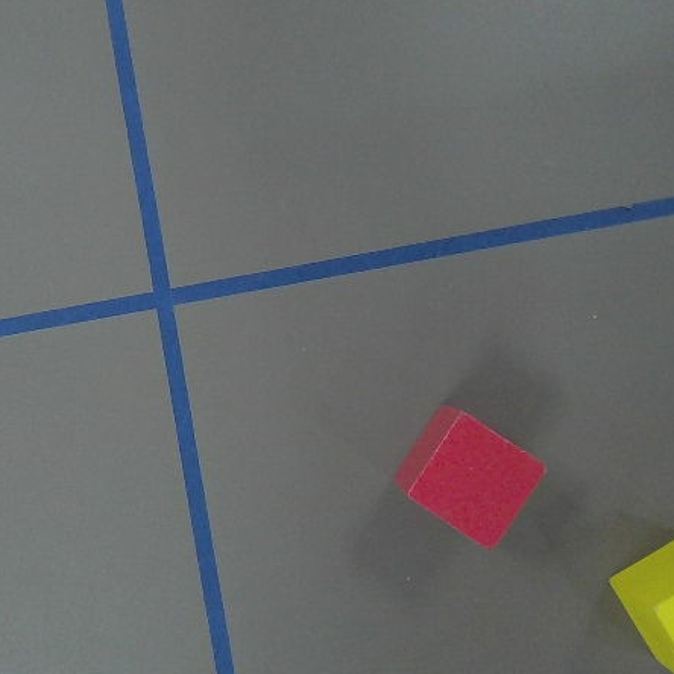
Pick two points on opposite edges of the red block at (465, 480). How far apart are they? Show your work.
Actual size ≈ 4.9 cm
Edge pixels: (441, 517), (496, 433)
Size in pixels = √((496 − 441)² + (517 − 433)²) = 100 px
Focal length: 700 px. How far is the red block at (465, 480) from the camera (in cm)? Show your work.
Distance from the camera = focal length × actual size ÷ size in pixels = 700 × 4.9 ÷ 100 = 34.3 cm
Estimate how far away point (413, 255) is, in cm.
40.3
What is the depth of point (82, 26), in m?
0.420
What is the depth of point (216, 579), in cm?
40.1
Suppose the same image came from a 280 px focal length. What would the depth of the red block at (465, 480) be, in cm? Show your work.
Distance from the camera = focal length × actual size ÷ size in pixels = 280 × 4.9 ÷ 100 = 13.7 cm
